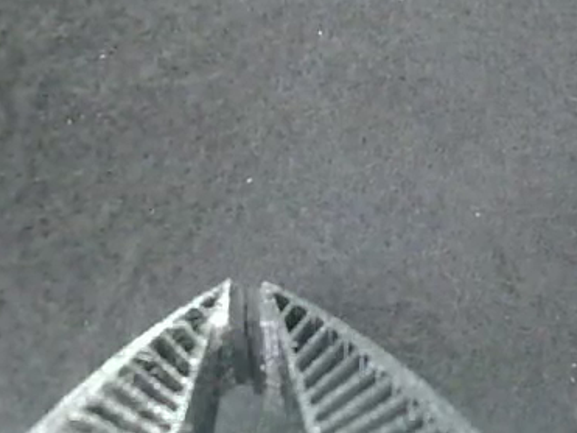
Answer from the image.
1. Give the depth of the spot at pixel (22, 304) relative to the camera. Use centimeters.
approximately 14.9 centimeters
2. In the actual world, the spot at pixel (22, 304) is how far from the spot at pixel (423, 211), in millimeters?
approximately 92 millimeters
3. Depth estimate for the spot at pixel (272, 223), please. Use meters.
approximately 0.162 meters
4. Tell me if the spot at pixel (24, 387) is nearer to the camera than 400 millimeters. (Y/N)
Y
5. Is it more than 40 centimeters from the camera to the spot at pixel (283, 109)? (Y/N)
N
